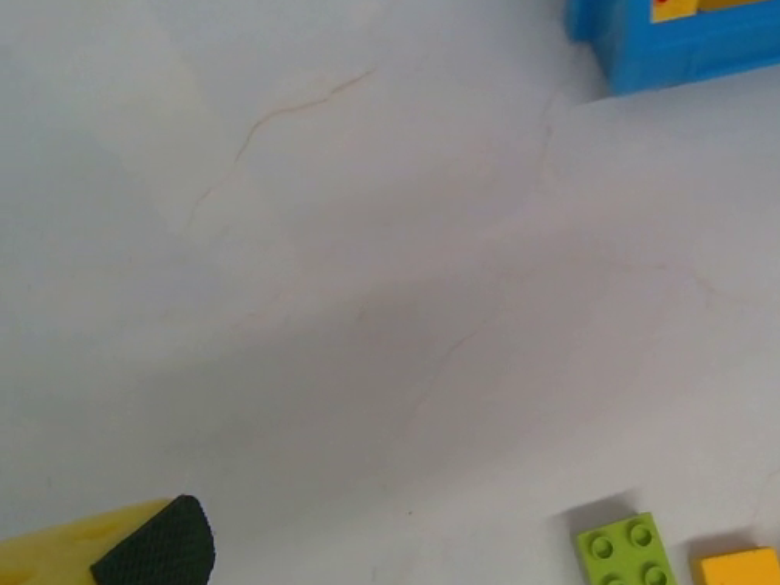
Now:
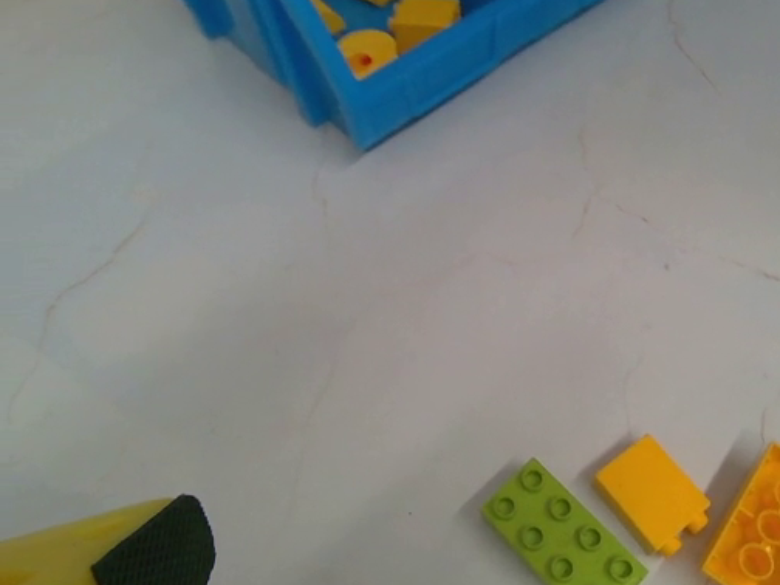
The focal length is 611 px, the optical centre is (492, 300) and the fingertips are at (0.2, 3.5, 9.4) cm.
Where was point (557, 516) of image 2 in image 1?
[649, 584]
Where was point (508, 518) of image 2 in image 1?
[600, 559]
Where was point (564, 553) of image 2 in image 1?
out of view
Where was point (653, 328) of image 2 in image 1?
out of view
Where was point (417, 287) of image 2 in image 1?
[604, 269]
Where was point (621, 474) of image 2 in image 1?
[727, 574]
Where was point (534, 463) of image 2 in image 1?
[649, 520]
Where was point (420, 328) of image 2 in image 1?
[589, 316]
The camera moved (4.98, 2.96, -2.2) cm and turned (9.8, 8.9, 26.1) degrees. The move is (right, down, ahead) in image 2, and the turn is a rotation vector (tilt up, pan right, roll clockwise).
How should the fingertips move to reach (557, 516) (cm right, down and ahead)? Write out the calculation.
Same point in image 1: (649, 584)
Lens distortion: small
With the camera's turn undone = (649, 584) rotated by (-9.8, -8.9, -26.1) degrees = (699, 618)
Parallax in x = 699 − 557 = 142 px
Pixels from centre = 699 − 492 = 207 px
Depth = (focal length × move right − pixels from centre × move ahead) ÷ parallax = (611 × 4.98 − 207 × (-2.2)) ÷ 142 = (3042.78 − (-455.4)) ÷ 142 = 3498.18 ÷ 142 = 24.6 cm
Right of the camera = (x − centre x) × depth ÷ focal length = (557 − 492) × 24.6 ÷ 611 = 2.6 cm
Down from the camera = (y − centre y) × depth ÷ focal length = (516 − 300) × 24.6 ÷ 611 = 8.7 cm
Offset = (right, down, depth) − fingertips = (2.6, 8.7, 24.6) − (0.2, 3.5, 9.4) = (2.4, 5.2, 15.2) cm
If I closed now, would that point be between the fingertips? no
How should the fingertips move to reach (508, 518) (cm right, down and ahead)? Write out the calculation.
Same point in image 1: (600, 559)
Lens distortion: small
With the camera's turn undone = (600, 559) rotated by (-9.8, -8.9, -26.1) degrees = (644, 620)
Parallax in x = 644 − 508 = 136 px
Pixels from centre = 644 − 492 = 152 px
Depth = (focal length × move right − pixels from centre × move ahead) ÷ parallax = (611 × 4.98 − 152 × (-2.2)) ÷ 136 = (3042.78 − (-334.4)) ÷ 136 = 3377.18 ÷ 136 = 24.8 cm
Right of the camera = (x − centre x) × depth ÷ focal length = (508 − 492) × 24.8 ÷ 611 = 0.6 cm
Down from the camera = (y − centre y) × depth ÷ focal length = (518 − 300) × 24.8 ÷ 611 = 8.8 cm
Offset = (right, down, depth) − fingertips = (0.6, 8.8, 24.8) − (0.2, 3.5, 9.4) = (0.4, 5.3, 15.4) cm
If I closed now, would that point be between the fingertips? no
